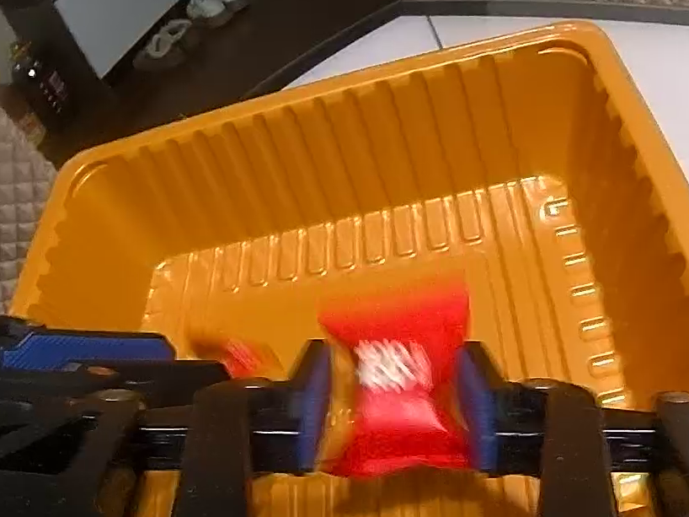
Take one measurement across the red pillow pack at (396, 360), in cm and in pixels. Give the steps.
Physical span ≈ 3.8 cm
Edges: (393, 301), (404, 469)
Span in the image = sqrt((404 - 393)^2 + (469 - 301)^2) = 168 px
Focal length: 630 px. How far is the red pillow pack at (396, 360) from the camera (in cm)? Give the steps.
Depth = focal length * physical span / span in the image = 630 * 3.8 / 168 = 14.2 cm
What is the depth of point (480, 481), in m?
0.207
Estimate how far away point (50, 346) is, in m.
0.157
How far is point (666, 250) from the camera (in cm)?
19.1
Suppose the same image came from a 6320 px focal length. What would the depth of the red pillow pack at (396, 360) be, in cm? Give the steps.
Depth = focal length * physical span / span in the image = 6320 * 3.8 / 168 = 143.0 cm
